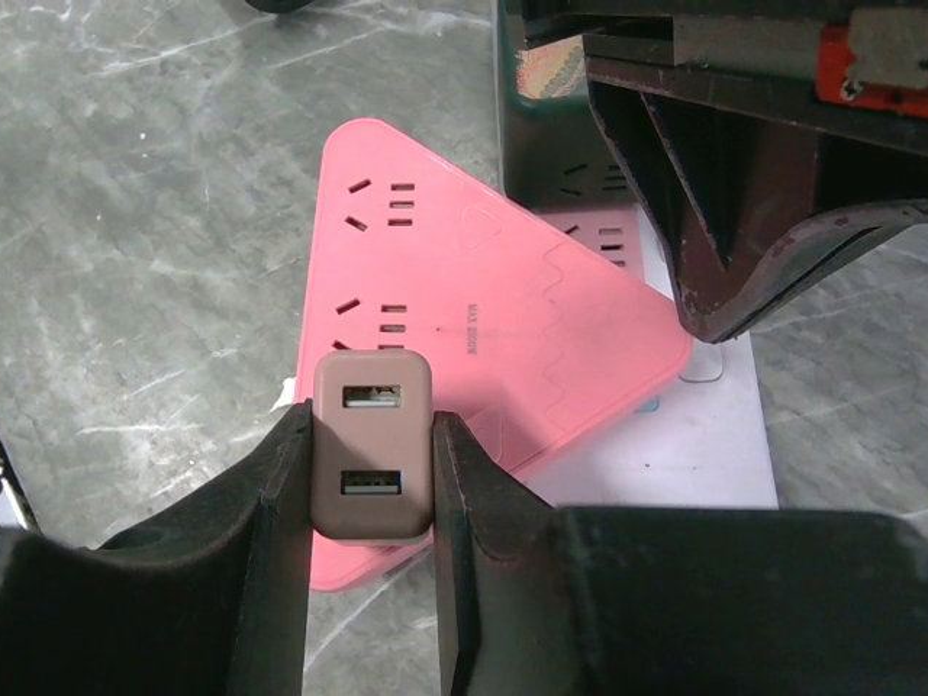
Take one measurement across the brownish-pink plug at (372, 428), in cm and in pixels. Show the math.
Actual size ≈ 3.9 cm
Edge pixels: (372, 351), (372, 544)
Size in the image = 544 − 351 = 193 px
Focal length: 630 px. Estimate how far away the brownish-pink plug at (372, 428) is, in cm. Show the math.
Depth = focal length × actual size ÷ size in the image = 630 × 3.9 ÷ 193 = 12.7 cm
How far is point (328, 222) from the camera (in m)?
0.199
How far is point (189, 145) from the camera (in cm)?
29.1
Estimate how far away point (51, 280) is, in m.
0.279
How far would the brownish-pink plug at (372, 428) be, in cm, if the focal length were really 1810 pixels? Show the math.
Depth = focal length × actual size ÷ size in the image = 1810 × 3.9 ÷ 193 = 36.6 cm
